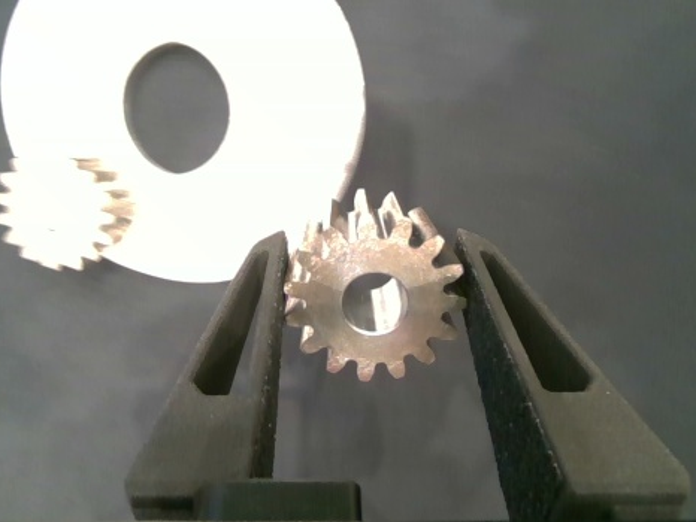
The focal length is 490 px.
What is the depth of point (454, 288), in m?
0.110
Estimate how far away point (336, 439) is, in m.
0.227
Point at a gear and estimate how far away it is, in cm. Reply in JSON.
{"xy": [375, 325], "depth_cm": 11.4}
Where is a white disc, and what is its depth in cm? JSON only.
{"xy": [277, 43], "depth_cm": 18.0}
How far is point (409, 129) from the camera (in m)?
0.189
